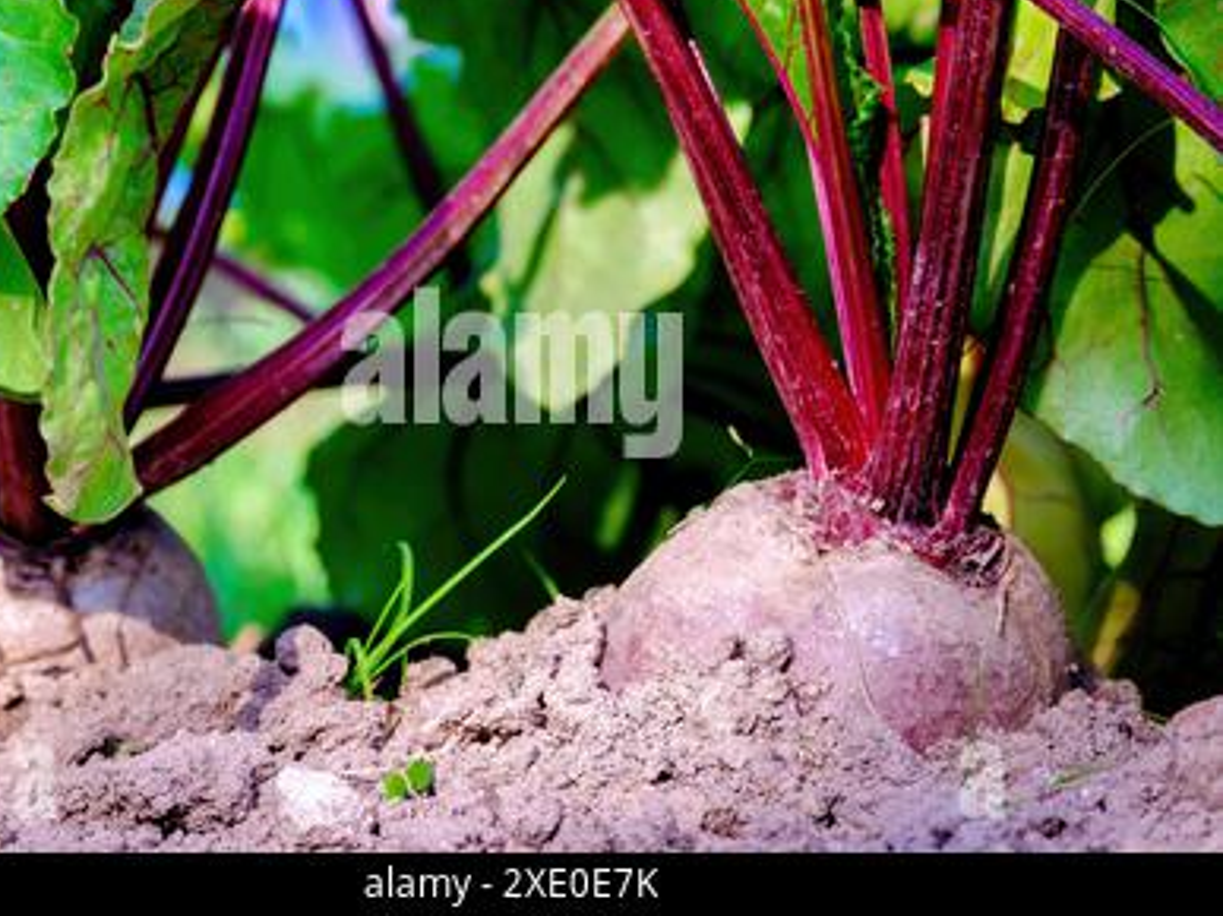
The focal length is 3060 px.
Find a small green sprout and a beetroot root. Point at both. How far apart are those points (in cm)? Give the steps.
Small green sprout: pixel (412, 617), depth: about 57.6 cm
Beetroot root: pixel (845, 617), depth: about 55.0 cm
Offset across the image: about 7.9 cm
Depth offset = 57.6 - 55.0 = 2.6 cm
Total distance = sqrt(offset across the image^2 + depth offset^2) = sqrt(7.9^2 + 2.6^2) = 8.3 cm
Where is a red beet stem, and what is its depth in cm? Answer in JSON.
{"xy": [1028, 285], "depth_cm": 56.4}
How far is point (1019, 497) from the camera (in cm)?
71.7
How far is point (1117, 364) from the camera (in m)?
0.62
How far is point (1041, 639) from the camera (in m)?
0.56
